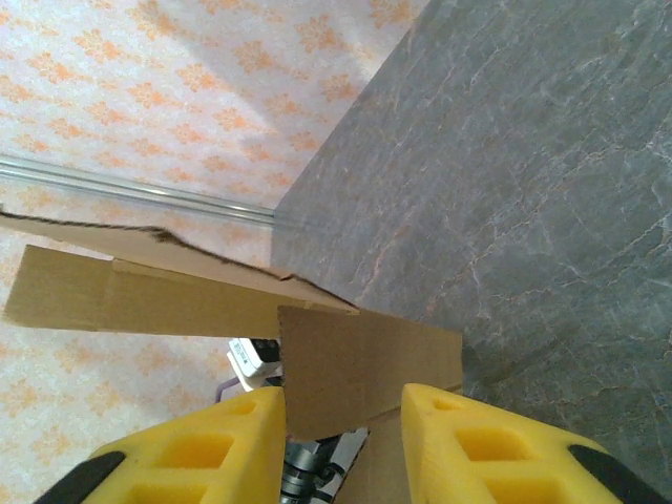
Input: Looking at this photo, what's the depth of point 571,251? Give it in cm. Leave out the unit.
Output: 25.4
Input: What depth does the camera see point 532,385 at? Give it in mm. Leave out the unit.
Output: 264
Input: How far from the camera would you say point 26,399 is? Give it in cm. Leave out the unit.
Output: 67.3
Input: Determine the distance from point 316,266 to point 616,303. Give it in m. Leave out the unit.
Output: 0.466
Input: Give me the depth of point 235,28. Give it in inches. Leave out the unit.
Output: 19.7
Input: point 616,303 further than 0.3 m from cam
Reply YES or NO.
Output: NO
